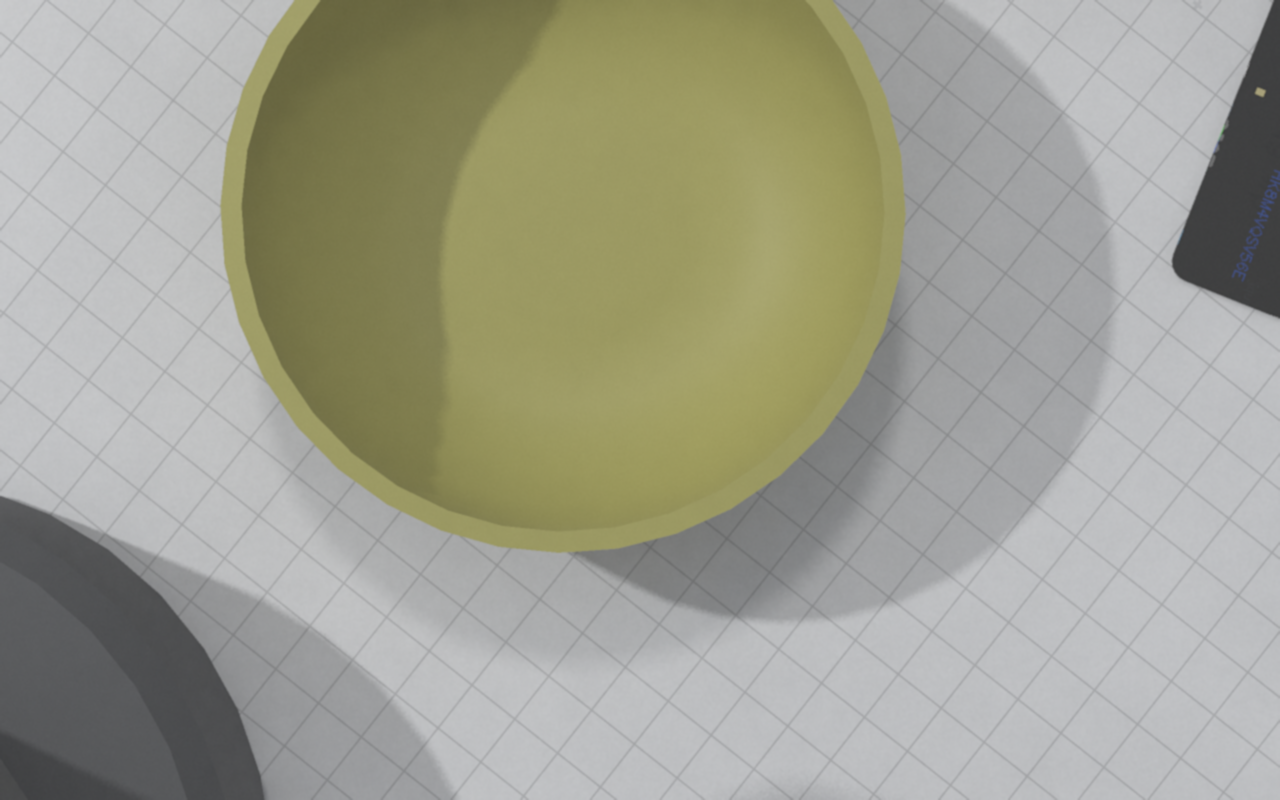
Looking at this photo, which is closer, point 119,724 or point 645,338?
point 119,724

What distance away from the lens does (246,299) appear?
1.008ft

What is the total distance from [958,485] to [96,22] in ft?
0.49

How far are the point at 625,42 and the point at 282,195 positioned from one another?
0.06 m

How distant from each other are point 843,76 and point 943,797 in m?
0.11

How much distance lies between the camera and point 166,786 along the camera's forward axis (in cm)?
29.9

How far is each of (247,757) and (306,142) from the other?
0.301ft

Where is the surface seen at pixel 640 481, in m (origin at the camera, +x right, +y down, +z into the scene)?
(0.000, 0.012, 0.320)

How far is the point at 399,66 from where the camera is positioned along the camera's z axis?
1.074 feet

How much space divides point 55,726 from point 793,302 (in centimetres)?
12.2

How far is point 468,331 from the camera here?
0.33 meters

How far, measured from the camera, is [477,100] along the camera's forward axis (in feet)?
1.09

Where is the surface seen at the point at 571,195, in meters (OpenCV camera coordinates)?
(-0.010, -0.031, 0.332)

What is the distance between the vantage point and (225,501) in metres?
0.34

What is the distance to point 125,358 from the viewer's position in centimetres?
33.5

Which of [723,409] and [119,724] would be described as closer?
[119,724]

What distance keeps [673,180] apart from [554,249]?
0.069 feet

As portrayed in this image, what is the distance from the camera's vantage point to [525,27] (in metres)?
0.33

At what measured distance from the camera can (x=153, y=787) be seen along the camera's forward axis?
299mm

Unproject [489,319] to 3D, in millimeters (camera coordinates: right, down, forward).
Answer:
(-23, -12, 331)
